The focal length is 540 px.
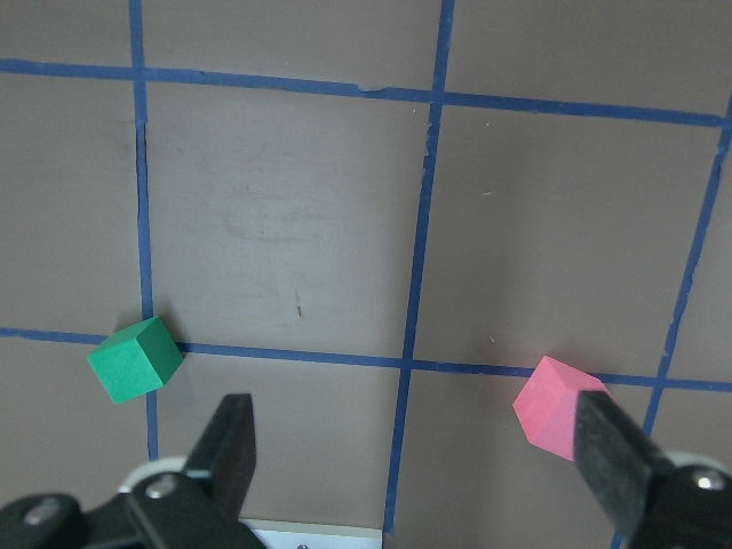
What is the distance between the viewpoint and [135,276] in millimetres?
475

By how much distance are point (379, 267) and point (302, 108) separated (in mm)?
147

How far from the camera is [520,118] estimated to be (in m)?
0.433

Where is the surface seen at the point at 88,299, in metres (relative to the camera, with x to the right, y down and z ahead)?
(-0.258, 0.024, 0.482)

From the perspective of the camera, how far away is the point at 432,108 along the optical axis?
0.431 metres

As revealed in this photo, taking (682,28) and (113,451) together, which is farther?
(113,451)

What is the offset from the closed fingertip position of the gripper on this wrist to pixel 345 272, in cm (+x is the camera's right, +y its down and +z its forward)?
(-3.7, -3.9, 31.4)

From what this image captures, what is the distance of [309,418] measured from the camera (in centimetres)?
51.7

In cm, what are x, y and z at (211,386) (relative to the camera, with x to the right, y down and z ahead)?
(-15.6, 10.7, 50.7)

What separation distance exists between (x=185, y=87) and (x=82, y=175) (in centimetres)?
11.7

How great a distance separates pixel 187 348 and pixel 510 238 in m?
0.310

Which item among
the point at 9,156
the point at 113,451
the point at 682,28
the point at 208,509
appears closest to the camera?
the point at 208,509

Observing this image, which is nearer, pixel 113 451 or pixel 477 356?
pixel 477 356

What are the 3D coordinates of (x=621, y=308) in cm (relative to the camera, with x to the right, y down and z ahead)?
(22.1, 3.2, 48.0)

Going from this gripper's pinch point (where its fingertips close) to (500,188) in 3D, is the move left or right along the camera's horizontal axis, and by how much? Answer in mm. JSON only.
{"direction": "right", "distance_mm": 94}

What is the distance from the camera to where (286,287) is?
477 millimetres

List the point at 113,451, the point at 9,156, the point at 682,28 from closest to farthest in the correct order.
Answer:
the point at 682,28
the point at 9,156
the point at 113,451

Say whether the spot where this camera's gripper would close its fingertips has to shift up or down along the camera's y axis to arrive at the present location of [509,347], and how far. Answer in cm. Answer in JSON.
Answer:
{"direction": "down", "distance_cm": 3.0}

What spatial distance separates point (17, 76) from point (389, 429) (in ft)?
1.447

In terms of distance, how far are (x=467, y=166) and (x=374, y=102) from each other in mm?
92

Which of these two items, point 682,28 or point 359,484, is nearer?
point 682,28

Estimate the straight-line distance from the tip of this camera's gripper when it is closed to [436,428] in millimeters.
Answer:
379

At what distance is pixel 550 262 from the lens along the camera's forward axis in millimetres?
468

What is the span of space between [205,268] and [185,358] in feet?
0.301

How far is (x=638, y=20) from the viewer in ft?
1.346

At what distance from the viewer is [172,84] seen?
427 millimetres

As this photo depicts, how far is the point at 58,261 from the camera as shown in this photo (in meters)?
0.471
